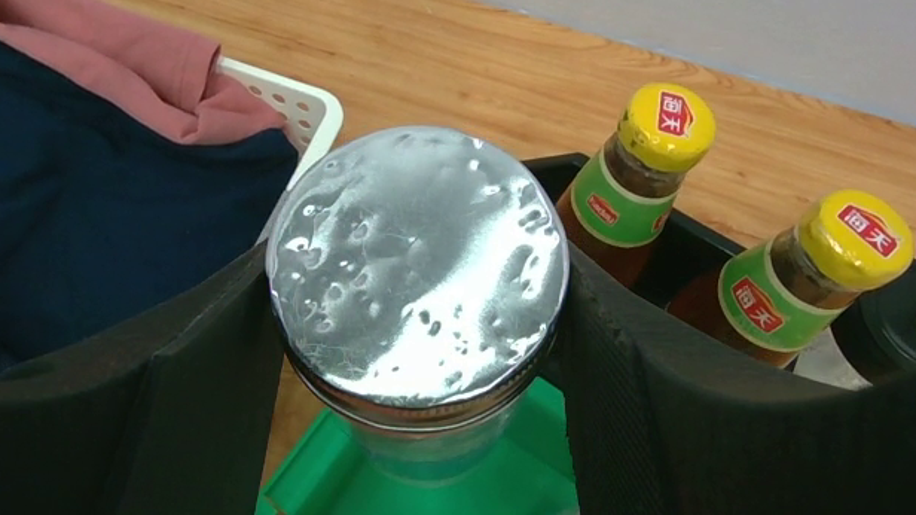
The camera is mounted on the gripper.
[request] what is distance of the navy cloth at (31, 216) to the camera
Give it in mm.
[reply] Maybe 330 mm.
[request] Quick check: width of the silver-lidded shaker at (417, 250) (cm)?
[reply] Something like 5.6 cm.
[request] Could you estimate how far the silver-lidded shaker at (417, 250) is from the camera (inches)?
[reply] About 4.6 in from the camera.
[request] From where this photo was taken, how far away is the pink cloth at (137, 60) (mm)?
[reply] 354 mm, roughly.
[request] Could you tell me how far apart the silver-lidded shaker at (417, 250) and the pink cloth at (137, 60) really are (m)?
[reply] approx 0.298 m
